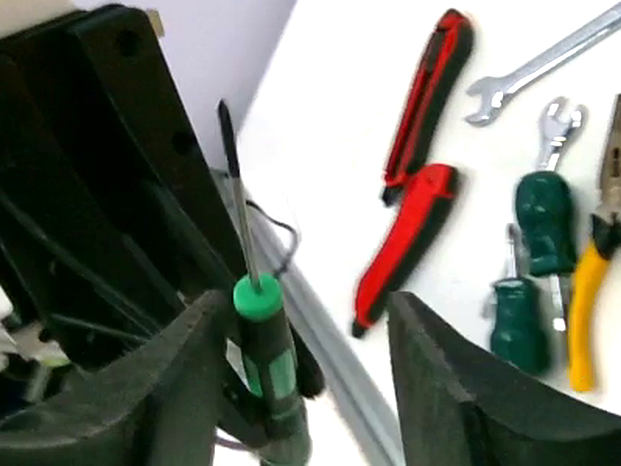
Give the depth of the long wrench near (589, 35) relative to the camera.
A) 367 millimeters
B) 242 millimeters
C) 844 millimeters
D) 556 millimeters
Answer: A
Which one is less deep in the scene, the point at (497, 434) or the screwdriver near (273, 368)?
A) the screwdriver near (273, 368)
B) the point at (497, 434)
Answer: B
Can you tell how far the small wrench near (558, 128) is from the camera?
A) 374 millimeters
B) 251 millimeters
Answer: A
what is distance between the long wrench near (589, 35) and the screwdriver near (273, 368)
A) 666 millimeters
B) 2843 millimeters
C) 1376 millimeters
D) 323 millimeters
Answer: D
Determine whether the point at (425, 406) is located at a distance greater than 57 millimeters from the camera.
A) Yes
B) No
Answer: A
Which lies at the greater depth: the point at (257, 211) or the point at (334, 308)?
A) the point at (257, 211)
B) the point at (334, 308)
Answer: A
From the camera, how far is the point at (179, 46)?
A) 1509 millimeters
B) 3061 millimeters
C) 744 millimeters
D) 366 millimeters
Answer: C
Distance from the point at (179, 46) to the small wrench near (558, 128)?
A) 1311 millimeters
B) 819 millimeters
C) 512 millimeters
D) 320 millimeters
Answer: C
